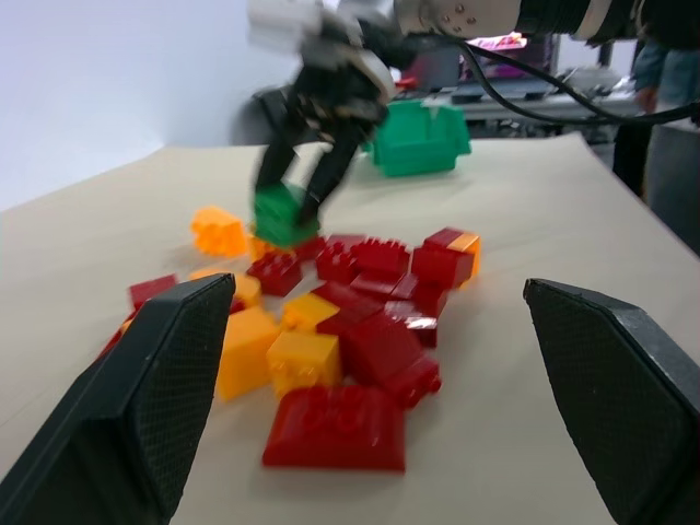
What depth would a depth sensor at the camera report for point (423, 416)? 201 mm.
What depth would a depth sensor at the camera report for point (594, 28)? 278 mm.
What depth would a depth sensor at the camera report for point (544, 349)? 96 mm.
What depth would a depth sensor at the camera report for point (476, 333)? 257 mm.
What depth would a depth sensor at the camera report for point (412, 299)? 274 mm.
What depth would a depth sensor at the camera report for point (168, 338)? 68 mm.
